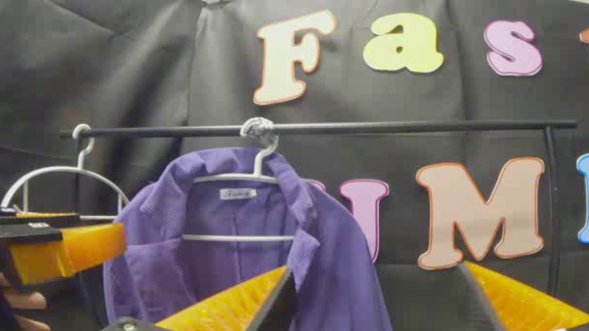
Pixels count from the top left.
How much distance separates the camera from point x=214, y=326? 0.098 m.
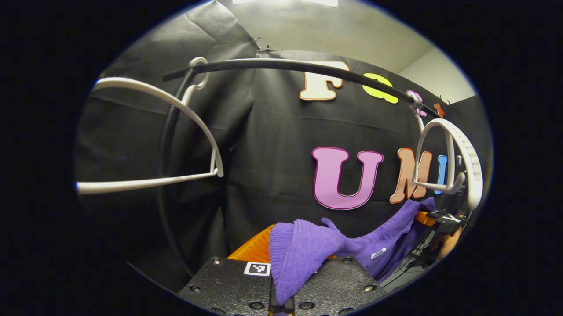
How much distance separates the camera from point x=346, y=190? 0.535 m.
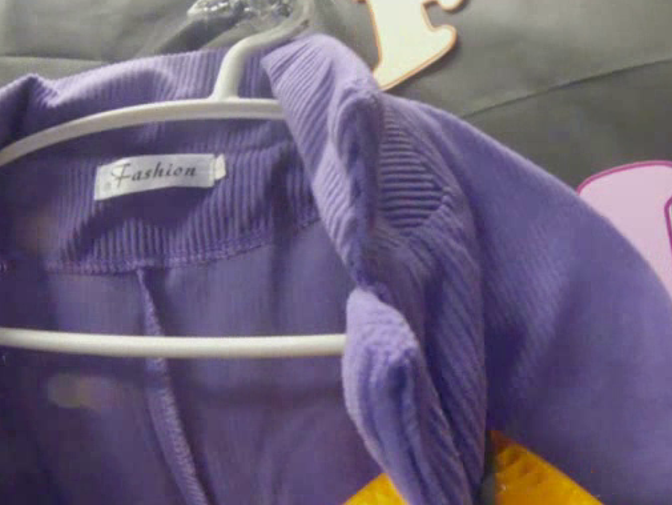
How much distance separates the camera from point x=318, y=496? 0.127 m.
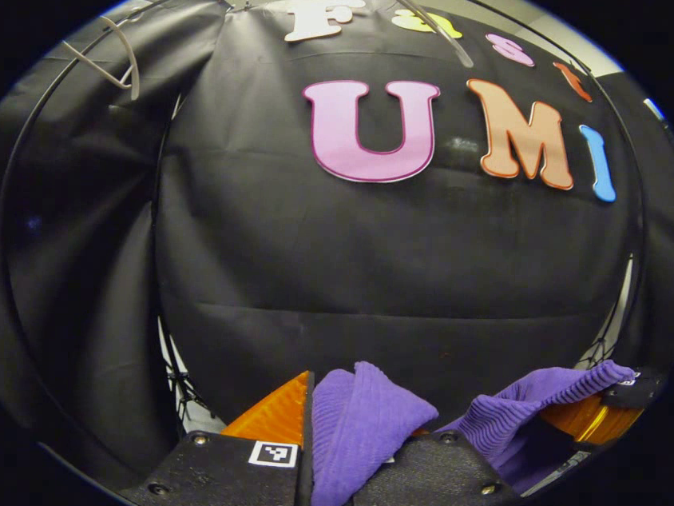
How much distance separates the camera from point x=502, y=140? 0.432 m.
